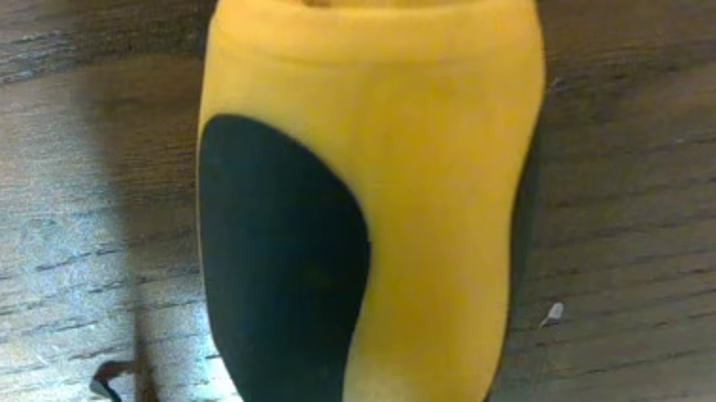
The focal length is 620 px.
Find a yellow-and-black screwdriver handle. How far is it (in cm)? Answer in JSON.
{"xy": [375, 67], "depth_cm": 4.3}
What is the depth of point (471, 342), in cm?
5.2
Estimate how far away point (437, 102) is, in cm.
4.3
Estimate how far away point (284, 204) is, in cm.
4.8
